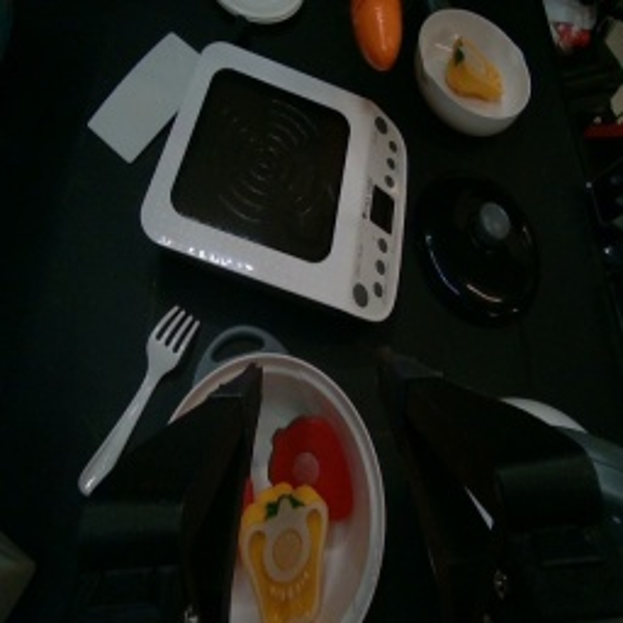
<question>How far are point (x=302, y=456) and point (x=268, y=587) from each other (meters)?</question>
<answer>0.051</answer>
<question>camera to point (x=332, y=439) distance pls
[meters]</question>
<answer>0.209</answer>
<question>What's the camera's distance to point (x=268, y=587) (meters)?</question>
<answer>0.186</answer>
